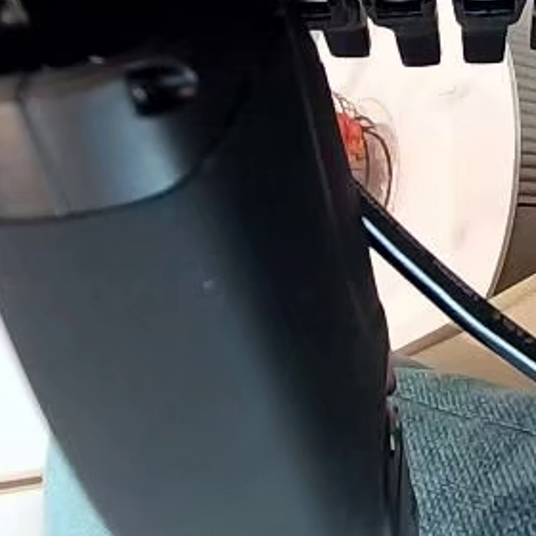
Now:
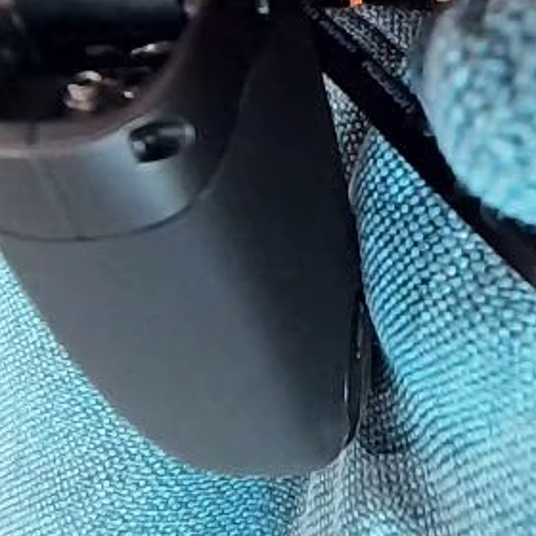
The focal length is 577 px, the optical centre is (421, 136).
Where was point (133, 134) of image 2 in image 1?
moved
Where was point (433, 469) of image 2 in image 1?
out of view
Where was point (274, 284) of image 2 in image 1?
on the gripper
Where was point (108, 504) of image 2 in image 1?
out of view
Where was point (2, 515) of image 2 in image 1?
out of view
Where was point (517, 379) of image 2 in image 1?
out of view
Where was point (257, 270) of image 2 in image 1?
on the gripper
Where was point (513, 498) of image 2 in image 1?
out of view
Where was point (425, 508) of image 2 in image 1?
out of view
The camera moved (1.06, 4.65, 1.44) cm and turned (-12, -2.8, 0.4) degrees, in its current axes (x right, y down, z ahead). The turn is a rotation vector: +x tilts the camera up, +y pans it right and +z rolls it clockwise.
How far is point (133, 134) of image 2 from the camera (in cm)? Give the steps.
Match in image 1: it moved, so can't triangulate
Depth ~ 4.8 cm
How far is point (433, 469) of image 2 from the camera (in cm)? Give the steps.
Match in image 1: out of view, so can't triangulate
Depth ~ 8.4 cm
